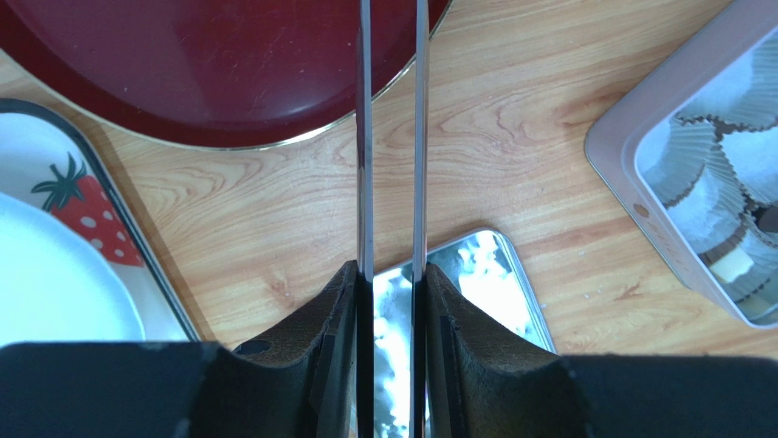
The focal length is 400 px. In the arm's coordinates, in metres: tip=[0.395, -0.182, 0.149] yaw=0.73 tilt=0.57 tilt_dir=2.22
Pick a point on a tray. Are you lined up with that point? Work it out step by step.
Tray: pixel (78, 205)
Where the gripper would land: (383, 189)
Gap right in the image ≈ -0.213 m
Gap up in the image ≈ -0.010 m
Image right, in the arm's axes = (cos(yaw), sin(yaw)) = (cos(0.73), sin(0.73)) = (0.745, 0.667)
Image up, in the arm's axes = (-sin(yaw), cos(yaw)) = (-0.667, 0.745)
Move = gap right × image right + gap up × image up = -0.213 × (0.745, 0.667) + (-0.010) × (-0.667, 0.745) = (-0.152, -0.150) m
New position = tip + move = (0.395, -0.182) + (-0.152, -0.150) = (0.243, -0.332) m
Length of the move = √((-0.152)² + (-0.150)²) = 0.214 m
Lined up (within 0.02 m)? 0.214 ≥ 0.02, so no
